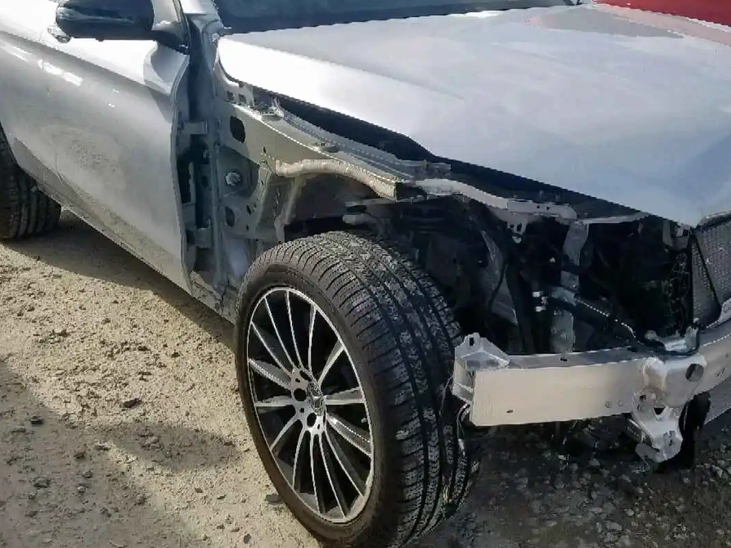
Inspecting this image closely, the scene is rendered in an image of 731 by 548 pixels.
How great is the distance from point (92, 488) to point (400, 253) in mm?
1351

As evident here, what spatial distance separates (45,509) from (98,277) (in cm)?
201

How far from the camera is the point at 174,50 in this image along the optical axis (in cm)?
304

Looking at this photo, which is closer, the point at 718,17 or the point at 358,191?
the point at 358,191

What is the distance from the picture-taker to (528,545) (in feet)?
8.73

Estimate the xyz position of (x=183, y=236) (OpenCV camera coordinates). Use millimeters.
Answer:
(-626, -131, 3140)

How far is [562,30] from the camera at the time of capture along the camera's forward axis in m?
2.87

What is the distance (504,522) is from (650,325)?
2.85ft

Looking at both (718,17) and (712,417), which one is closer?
(712,417)

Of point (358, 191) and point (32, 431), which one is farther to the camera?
point (32, 431)

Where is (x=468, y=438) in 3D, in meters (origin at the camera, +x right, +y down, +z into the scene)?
(0.26, 0.42, 2.33)

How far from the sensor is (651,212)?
193 centimetres

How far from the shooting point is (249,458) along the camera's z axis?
3.14 meters

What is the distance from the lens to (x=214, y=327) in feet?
13.5

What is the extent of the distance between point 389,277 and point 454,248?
0.29 metres

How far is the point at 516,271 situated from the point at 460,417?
396 millimetres

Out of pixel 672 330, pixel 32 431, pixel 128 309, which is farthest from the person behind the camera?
pixel 128 309

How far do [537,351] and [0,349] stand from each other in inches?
102

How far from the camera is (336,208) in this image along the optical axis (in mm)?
2797

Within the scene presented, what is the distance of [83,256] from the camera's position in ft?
16.5

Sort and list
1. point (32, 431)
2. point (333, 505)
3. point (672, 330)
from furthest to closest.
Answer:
point (32, 431) → point (333, 505) → point (672, 330)

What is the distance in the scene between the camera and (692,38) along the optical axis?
2.81 metres

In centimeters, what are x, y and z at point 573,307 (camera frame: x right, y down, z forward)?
(52, 9, 224)
